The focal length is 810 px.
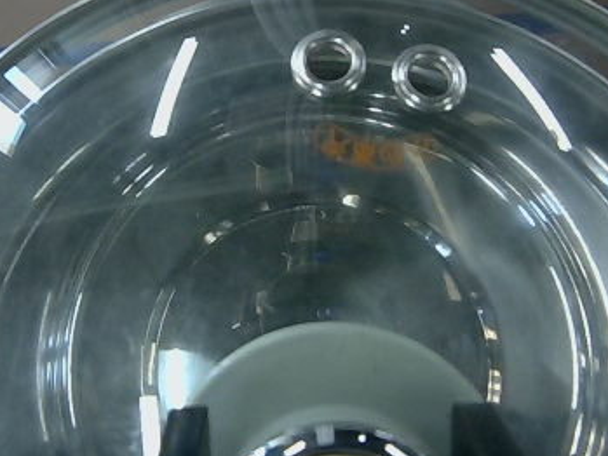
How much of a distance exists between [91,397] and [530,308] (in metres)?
0.149

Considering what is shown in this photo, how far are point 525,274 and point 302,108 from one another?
0.304 ft

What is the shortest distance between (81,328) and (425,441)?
0.449ft

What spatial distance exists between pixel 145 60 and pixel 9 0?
0.156 metres

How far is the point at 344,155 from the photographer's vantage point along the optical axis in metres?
0.270

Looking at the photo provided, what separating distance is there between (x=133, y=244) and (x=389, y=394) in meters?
0.120

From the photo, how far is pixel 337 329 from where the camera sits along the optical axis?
0.628 feet

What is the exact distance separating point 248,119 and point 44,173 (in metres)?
0.065

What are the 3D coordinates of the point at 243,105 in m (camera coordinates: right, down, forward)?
(-0.019, -0.039, 0.252)

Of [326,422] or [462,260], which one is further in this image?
[462,260]

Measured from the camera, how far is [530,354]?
0.279 meters

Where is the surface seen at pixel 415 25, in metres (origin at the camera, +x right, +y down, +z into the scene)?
(0.032, -0.058, 0.226)

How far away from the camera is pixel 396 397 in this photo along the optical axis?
18.2 centimetres

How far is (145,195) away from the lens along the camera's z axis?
10.41 inches

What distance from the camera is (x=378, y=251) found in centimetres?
28.7

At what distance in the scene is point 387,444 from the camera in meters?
0.166

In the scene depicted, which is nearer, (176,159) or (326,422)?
(326,422)

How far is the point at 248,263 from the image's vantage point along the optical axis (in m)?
0.286

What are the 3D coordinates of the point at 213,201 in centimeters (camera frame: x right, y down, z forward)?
(-3.1, -0.9, 27.6)

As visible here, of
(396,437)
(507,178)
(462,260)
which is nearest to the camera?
(396,437)

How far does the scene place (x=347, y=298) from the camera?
28.7 centimetres

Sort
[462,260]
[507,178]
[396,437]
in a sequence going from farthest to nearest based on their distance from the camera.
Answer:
[462,260], [507,178], [396,437]
